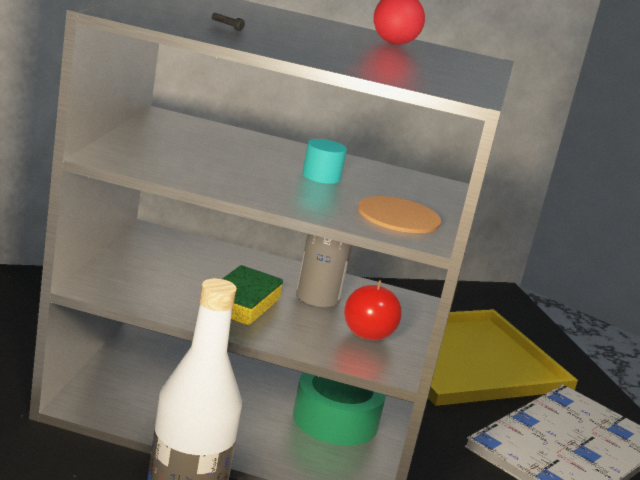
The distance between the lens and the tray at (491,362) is 5.1 feet.
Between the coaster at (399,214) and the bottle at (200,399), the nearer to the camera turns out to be the bottle.
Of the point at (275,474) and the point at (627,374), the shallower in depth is the point at (275,474).
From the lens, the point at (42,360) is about 3.9 feet away.
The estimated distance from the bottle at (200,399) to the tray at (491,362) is 2.3 feet.
